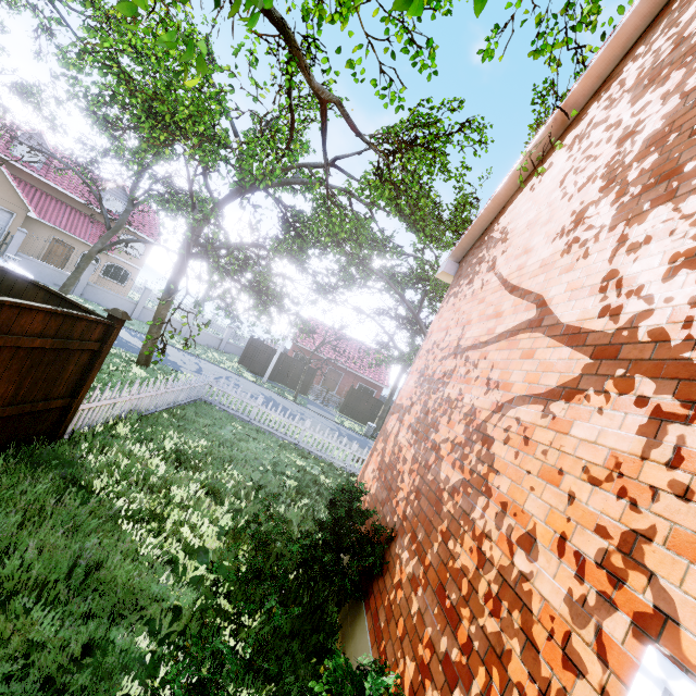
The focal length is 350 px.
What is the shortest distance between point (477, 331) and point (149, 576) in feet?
17.4

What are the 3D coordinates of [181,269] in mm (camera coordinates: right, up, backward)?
(-6345, 2997, -13227)

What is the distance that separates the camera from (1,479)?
14.4 ft

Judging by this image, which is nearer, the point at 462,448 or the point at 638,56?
the point at 462,448

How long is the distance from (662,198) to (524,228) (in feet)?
8.64

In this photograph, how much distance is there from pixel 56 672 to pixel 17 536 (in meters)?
1.66

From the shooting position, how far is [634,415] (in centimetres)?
213

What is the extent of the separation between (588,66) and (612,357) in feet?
17.0

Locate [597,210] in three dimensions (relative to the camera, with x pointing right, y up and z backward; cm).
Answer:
(260, 143, -362)

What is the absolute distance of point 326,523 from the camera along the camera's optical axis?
4.98 m

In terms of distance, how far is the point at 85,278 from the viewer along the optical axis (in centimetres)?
2305

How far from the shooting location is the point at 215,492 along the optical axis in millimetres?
6750

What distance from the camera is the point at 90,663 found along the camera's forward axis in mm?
2998

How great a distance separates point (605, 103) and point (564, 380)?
4.34 metres

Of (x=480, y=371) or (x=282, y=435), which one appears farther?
(x=282, y=435)

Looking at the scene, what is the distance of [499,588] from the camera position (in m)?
2.49

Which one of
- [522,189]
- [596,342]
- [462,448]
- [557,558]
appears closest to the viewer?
[557,558]

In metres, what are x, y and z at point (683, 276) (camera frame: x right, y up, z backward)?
(2.18, 0.46, -2.26)

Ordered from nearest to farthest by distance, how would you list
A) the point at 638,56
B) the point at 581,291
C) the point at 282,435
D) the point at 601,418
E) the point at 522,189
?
1. the point at 601,418
2. the point at 581,291
3. the point at 638,56
4. the point at 522,189
5. the point at 282,435

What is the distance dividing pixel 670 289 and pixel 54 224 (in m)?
36.4

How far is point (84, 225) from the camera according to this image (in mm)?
29297

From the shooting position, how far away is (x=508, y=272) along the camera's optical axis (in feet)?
16.9
